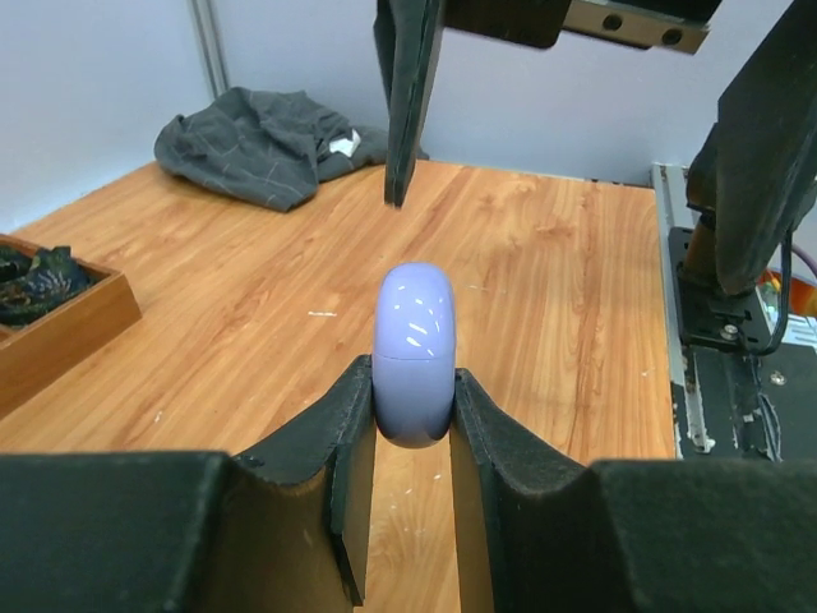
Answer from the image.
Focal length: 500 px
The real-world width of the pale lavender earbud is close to 1.9cm.
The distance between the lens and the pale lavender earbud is 11.6cm.
